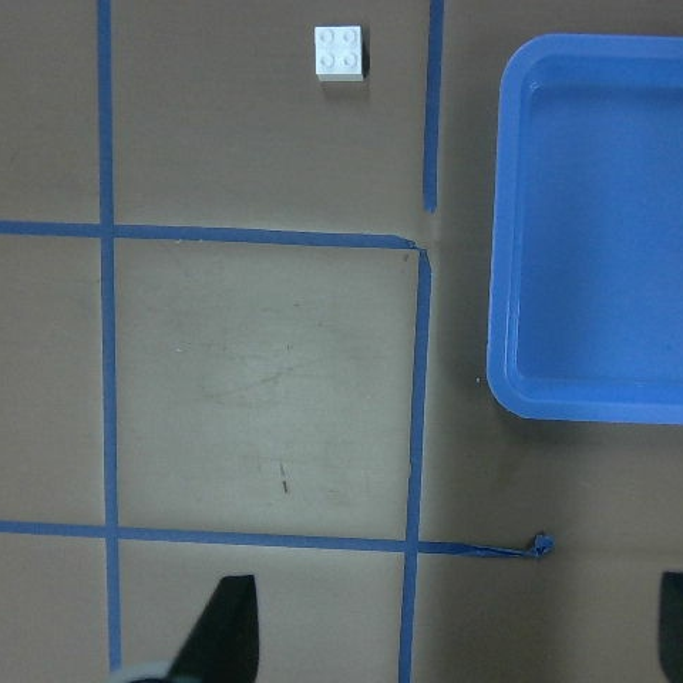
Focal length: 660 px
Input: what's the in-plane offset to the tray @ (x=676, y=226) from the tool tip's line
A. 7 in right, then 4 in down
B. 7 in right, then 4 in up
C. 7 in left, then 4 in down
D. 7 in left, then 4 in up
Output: B
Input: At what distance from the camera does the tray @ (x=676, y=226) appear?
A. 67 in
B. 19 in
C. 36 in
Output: B
